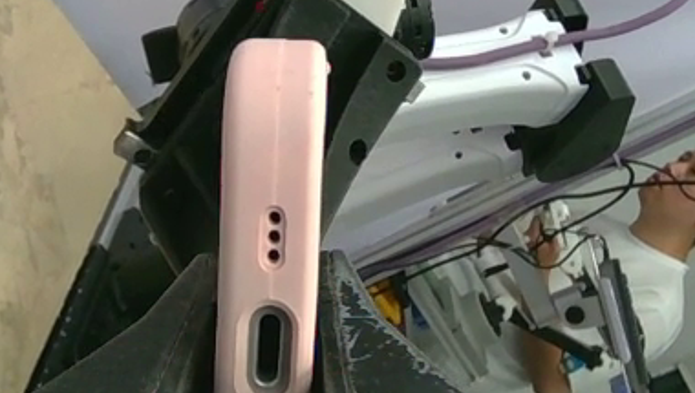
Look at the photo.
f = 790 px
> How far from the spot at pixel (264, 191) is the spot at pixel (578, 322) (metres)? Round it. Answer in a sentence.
The spot at pixel (578, 322) and the spot at pixel (264, 191) sit about 0.94 meters from each other.
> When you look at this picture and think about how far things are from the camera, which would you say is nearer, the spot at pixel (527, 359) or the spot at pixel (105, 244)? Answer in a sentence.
Comparing how far the spot at pixel (527, 359) and the spot at pixel (105, 244) are from the camera, the nearer is the spot at pixel (105, 244).
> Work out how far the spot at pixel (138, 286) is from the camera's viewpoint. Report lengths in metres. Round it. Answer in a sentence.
The camera depth at the spot at pixel (138, 286) is 0.63 meters.
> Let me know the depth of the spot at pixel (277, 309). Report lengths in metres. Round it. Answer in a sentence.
The spot at pixel (277, 309) lies at roughly 0.08 meters from the camera.
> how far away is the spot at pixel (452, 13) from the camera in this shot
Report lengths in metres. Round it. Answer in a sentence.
The spot at pixel (452, 13) lies at roughly 0.82 meters from the camera.
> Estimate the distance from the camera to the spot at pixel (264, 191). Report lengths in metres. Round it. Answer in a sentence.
Seen from the camera, the spot at pixel (264, 191) lies at a depth of 0.08 meters.
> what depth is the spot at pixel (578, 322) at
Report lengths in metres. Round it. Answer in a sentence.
Looking through the camera, the spot at pixel (578, 322) is about 0.97 meters away.
